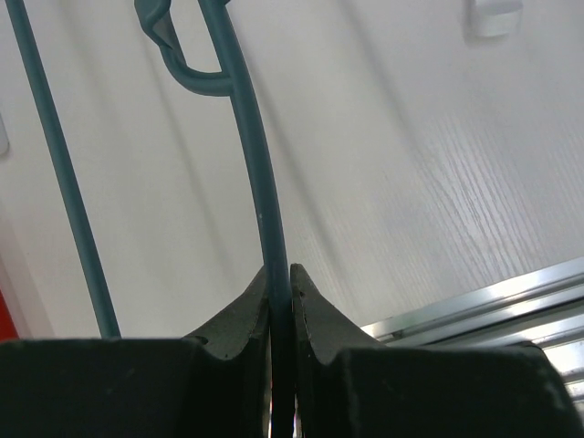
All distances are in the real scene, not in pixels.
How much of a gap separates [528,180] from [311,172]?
6.63 inches

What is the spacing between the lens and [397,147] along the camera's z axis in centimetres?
29.1

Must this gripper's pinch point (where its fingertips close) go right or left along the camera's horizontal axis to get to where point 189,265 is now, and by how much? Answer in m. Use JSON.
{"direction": "left", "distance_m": 0.098}

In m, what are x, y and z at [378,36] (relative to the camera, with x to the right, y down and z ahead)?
(0.070, -0.150, 0.288)

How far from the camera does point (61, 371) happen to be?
1.28 inches

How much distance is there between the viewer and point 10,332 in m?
0.42

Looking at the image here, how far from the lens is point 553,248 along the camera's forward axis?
0.27 meters

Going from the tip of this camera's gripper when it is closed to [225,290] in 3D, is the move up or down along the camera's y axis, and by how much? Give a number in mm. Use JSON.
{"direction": "down", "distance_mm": 46}

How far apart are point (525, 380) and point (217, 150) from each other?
1.069 ft

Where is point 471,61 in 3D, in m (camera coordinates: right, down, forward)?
(0.137, -0.123, 0.271)

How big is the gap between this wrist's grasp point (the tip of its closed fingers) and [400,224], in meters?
0.17

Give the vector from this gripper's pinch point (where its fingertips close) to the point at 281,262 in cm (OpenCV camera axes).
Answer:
(0.1, -0.8, -4.5)

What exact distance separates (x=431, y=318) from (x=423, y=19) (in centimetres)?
24.1

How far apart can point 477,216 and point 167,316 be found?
305 millimetres

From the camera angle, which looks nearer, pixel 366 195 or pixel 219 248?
pixel 366 195

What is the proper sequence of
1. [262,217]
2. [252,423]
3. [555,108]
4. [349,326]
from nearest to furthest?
[252,423], [349,326], [262,217], [555,108]

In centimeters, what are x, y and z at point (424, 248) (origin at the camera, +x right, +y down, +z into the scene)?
(10.9, 2.2, 29.2)

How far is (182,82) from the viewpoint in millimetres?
116

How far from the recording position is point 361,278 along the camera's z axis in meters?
0.31

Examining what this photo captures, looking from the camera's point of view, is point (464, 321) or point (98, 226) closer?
point (464, 321)

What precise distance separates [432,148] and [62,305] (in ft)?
1.39

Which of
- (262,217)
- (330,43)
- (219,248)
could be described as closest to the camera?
(262,217)

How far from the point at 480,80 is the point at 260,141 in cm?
24.0

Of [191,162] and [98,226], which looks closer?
[191,162]

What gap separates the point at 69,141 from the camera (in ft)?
1.25

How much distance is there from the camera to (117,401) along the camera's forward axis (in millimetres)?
31

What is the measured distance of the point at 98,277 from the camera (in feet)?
1.27
